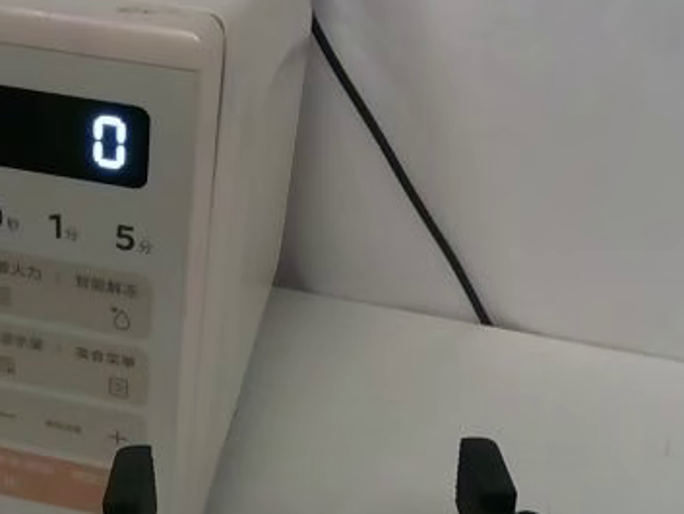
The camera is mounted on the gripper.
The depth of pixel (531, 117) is 486 millimetres.
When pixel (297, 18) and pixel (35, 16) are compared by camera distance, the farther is pixel (297, 18).
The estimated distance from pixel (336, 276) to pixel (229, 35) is 372 millimetres.
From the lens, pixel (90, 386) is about 242 millimetres away.
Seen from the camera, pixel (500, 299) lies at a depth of 558 millimetres.
